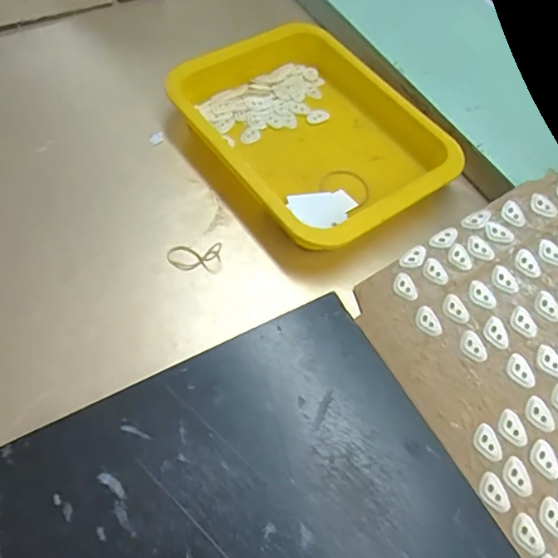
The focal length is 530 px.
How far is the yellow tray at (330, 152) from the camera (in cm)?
52.1
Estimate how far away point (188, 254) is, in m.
0.452
